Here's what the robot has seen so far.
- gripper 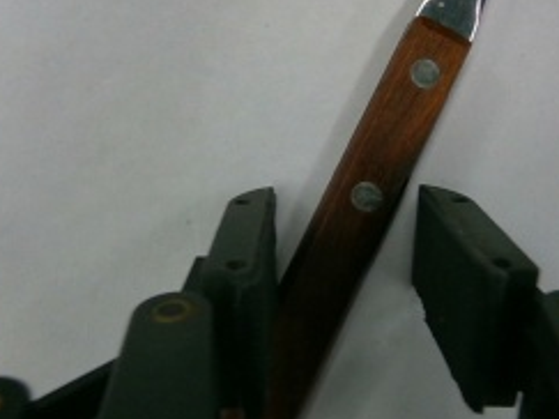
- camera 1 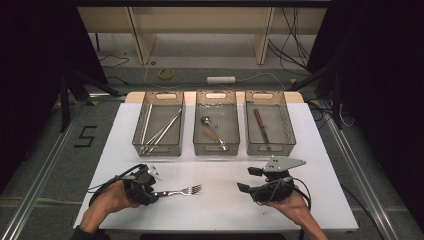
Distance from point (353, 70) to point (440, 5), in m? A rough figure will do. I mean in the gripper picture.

0.02 metres

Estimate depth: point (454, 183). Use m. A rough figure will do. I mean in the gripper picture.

The camera is 0.11 metres from point (454, 183).

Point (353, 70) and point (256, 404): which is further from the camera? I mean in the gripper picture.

It's point (353, 70).

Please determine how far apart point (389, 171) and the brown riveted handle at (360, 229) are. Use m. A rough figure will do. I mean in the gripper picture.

About 0.01 metres apart.

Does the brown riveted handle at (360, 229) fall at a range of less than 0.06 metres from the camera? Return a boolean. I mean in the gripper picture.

False

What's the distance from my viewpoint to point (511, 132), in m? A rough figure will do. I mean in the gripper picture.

Somewhere near 0.10 metres.

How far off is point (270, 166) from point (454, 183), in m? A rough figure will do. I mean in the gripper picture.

Roughly 0.04 metres in a straight line.

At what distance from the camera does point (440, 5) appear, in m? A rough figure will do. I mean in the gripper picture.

Estimated at 0.09 metres.

